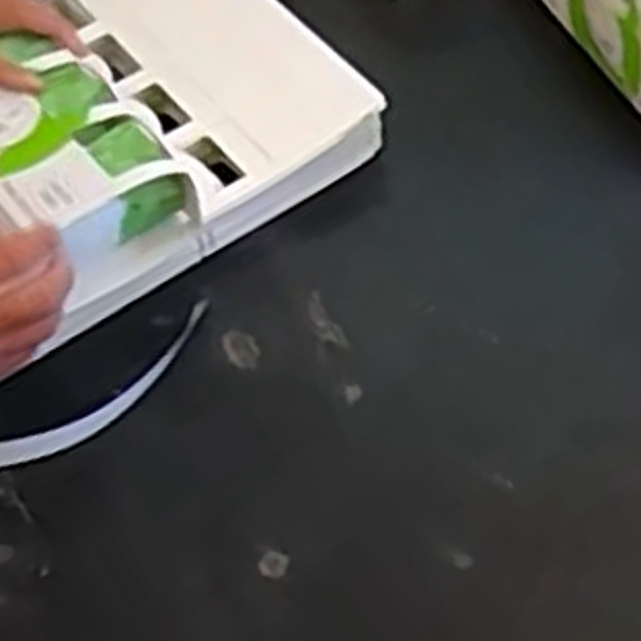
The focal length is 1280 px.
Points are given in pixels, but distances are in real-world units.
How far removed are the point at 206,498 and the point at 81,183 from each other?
178mm

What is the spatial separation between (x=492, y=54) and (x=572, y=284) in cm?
21.0

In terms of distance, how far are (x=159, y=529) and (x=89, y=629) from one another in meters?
0.061

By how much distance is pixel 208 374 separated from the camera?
0.703 m

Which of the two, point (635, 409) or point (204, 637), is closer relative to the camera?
point (204, 637)

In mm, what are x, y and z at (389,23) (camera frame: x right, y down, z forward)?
(48, -204, 890)

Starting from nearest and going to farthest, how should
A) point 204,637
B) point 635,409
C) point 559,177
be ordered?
point 204,637 → point 635,409 → point 559,177

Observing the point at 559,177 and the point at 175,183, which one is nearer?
the point at 175,183

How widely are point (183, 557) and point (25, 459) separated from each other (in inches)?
4.09

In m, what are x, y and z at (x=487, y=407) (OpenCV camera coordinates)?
(0.090, 0.047, 0.679)

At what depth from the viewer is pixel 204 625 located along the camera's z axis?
0.610 meters

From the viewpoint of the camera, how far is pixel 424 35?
883 millimetres

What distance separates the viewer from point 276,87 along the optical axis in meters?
0.777

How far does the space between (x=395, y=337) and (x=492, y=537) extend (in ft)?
0.453

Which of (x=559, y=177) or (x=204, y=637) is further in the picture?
(x=559, y=177)

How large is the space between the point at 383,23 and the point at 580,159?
18.6 cm

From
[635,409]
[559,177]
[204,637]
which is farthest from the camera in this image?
[559,177]

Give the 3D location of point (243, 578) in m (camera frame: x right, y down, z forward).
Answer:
(-0.037, 0.126, 0.624)

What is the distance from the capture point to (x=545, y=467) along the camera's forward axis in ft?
2.140

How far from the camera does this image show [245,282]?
746 millimetres

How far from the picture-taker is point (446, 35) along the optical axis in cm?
88.2

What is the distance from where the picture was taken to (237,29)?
80.7 centimetres

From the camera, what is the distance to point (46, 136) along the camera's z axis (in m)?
0.713
